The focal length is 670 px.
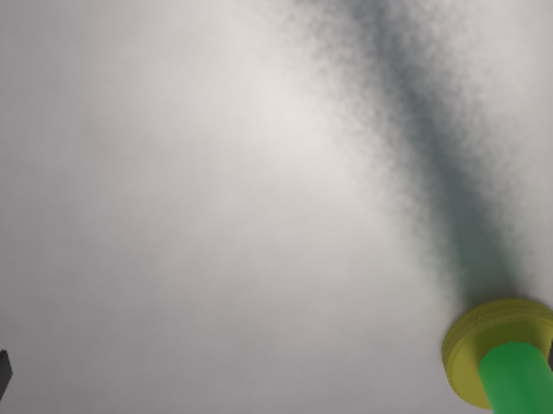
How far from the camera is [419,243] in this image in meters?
0.447

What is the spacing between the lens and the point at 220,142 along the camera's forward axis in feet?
1.333

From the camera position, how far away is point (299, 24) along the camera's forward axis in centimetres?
36.9

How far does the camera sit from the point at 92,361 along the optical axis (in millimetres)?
495

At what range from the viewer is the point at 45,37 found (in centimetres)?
37.1

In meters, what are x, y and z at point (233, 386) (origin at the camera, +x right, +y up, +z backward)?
(-0.032, -0.133, -0.510)

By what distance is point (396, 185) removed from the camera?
1.390 feet

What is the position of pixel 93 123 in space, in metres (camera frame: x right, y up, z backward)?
(-0.110, 0.050, -0.399)

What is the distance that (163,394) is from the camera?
0.513 meters

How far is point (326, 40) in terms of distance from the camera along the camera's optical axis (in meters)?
0.374

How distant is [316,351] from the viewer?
19.45 inches
